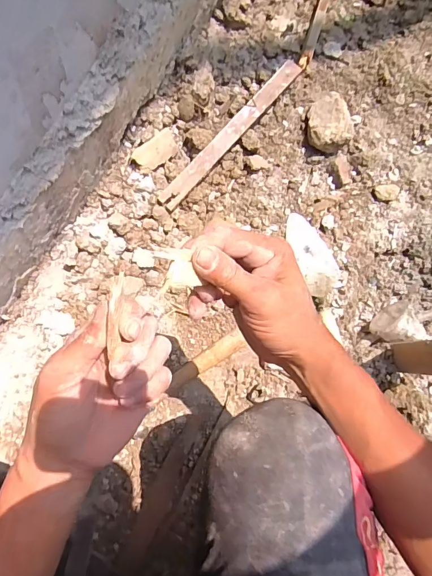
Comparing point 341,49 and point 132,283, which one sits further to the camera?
point 341,49

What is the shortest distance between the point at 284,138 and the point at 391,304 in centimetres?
41.5

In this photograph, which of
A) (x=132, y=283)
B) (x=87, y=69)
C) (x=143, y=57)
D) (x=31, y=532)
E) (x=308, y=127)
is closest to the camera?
(x=31, y=532)

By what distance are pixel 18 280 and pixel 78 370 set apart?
1.271 feet

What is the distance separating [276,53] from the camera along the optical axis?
74.0cm

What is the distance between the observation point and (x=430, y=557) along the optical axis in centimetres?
29.5

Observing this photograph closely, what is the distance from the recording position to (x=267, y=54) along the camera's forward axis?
73.0 cm

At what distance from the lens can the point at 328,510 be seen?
272 mm

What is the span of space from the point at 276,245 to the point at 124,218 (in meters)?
0.414

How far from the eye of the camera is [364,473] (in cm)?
30.9

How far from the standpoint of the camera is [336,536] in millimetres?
271

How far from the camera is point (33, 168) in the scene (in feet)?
1.550

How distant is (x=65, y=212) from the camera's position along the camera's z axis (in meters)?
0.592

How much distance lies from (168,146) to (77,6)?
11.15 inches

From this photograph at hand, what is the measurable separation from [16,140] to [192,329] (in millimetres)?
368

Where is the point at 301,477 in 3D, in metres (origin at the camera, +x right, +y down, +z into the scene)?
(0.060, 0.134, 0.275)

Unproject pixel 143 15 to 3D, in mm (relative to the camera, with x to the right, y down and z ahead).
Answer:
(-96, -361, 514)

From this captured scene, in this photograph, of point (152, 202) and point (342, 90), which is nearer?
point (152, 202)

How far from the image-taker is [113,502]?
23.85 inches

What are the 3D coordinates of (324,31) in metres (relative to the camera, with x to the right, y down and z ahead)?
(0.211, -0.497, 0.752)

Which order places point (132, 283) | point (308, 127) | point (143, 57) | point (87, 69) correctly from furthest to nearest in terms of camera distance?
point (308, 127) > point (132, 283) > point (143, 57) > point (87, 69)

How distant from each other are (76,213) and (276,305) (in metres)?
0.458

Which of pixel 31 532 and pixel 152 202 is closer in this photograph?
pixel 31 532
